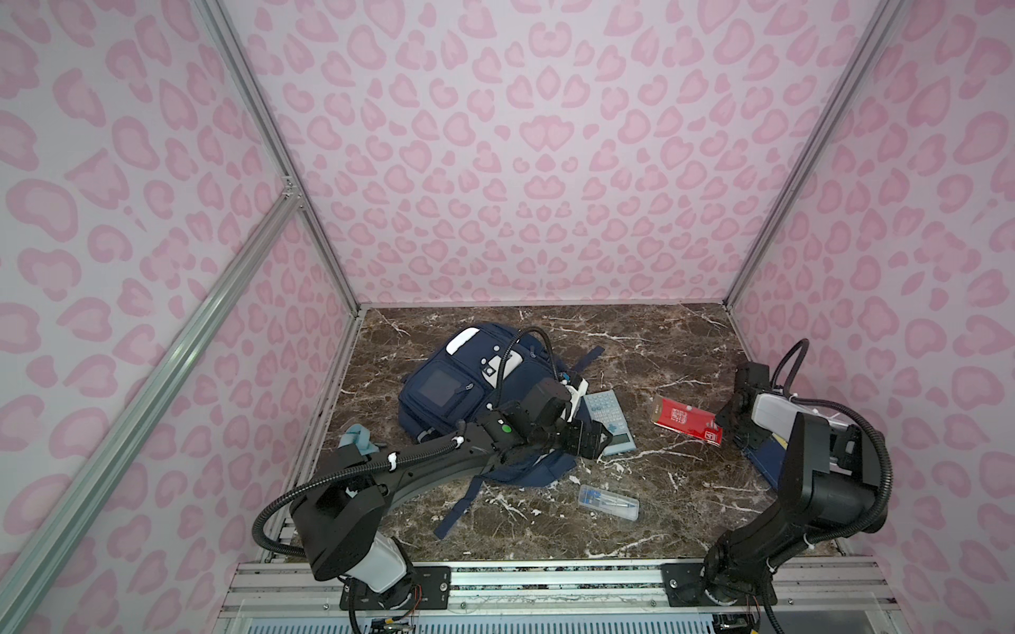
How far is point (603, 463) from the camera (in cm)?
90.8
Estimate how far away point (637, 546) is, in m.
0.80
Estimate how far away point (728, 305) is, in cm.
124.9
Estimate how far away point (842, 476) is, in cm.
47.8
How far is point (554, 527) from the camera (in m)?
0.82
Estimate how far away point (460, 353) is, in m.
1.02
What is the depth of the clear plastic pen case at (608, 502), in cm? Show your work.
Edges: (577, 492), (639, 511)
Physical span ≈ 13.4 cm
Apparent span = √((639 − 577)² + (511 − 492)²) = 65 px
Focal length ≈ 400 px
Distance = focal length × physical span / apparent span = 400 × 13.4 / 65 = 82.5 cm
